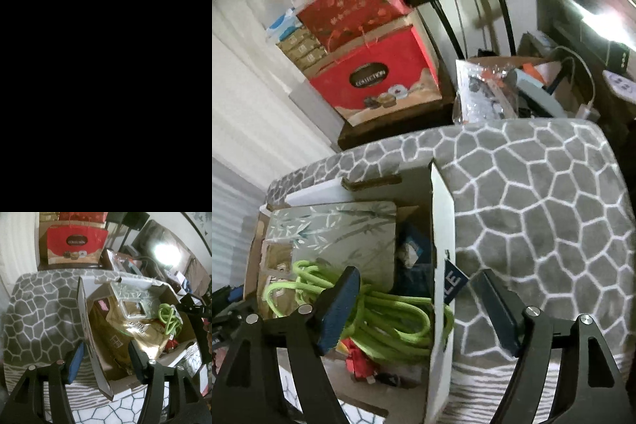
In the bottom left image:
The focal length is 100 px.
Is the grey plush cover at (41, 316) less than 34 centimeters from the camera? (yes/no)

yes

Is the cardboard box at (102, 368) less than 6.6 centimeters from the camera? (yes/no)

no

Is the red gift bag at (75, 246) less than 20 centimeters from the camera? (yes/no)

no

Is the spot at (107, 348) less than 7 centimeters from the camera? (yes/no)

no

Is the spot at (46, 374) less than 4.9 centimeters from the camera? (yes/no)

no

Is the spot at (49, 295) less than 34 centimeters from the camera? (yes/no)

yes

